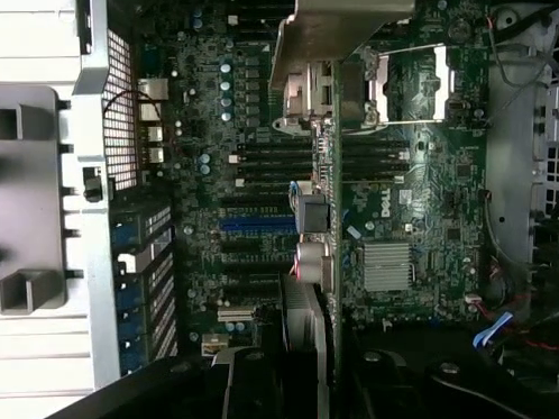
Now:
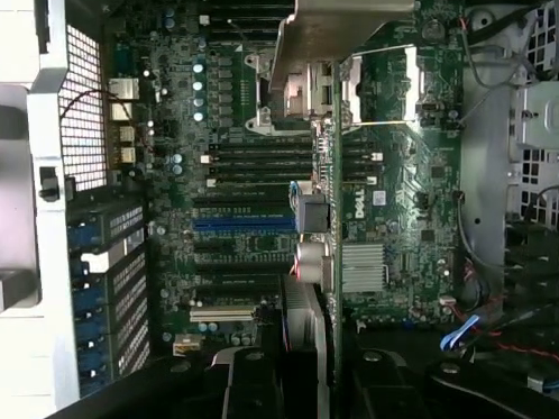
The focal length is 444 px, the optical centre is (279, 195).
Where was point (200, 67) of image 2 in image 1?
[227, 68]
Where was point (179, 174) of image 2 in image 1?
[206, 174]
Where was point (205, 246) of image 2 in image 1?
[232, 246]
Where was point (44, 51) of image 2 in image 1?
[84, 51]
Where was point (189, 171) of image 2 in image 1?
[216, 171]
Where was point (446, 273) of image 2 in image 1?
[472, 271]
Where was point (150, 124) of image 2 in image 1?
[178, 124]
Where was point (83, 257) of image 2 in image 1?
[120, 258]
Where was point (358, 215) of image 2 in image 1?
[384, 214]
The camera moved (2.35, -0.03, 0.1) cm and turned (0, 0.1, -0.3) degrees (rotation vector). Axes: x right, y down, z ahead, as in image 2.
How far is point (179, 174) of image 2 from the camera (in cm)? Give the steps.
Match in image 1: (206, 174)
Lens distortion: small
Without the rotation = (206, 174) rotated by (0, -0.1, 0.3) degrees = (205, 174)
Shift in x = 205 − 179 = 26 px
Pixels from centre = 205 − 279 = -74 px
Depth = (focal length × move right − pixels from centre × move ahead) / shift = (444 × 2.35 − (-74) × 0.1) / 26 = (1043.4 − (-7.4)) / 26 = 1050.8 / 26 = 40.4 cm
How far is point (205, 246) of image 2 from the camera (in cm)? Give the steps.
Match in image 1: (232, 246)
Lens distortion: small
Without the rotation = (232, 246) rotated by (0, -0.1, 0.3) degrees = (231, 246)
Shift in x = 231 − 205 = 26 px
Pixels from centre = 231 − 279 = -48 px
Depth = (focal length × move right − pixels from centre × move ahead) / shift = (444 × 2.35 − (-48) × 0.1) / 26 = (1043.4 − (-4.8)) / 26 = 1048.2 / 26 = 40.3 cm
